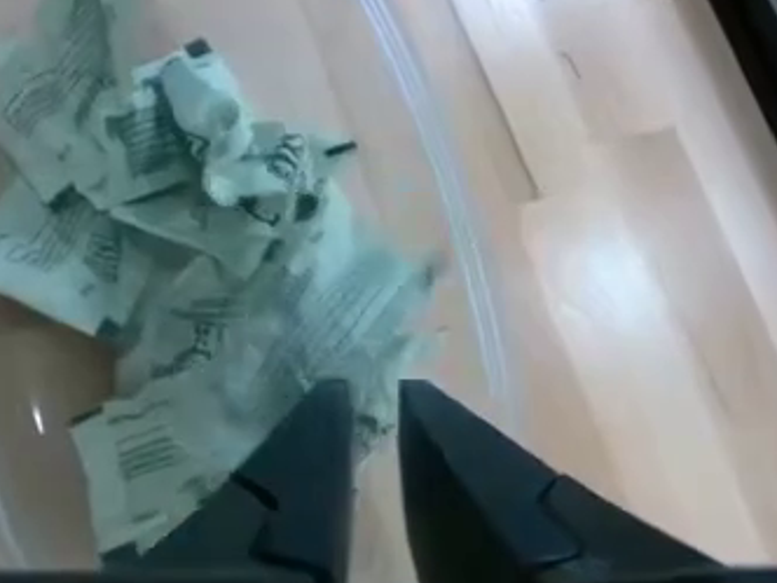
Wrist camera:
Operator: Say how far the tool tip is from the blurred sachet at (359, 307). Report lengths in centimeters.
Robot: It measures 3.6 centimeters.
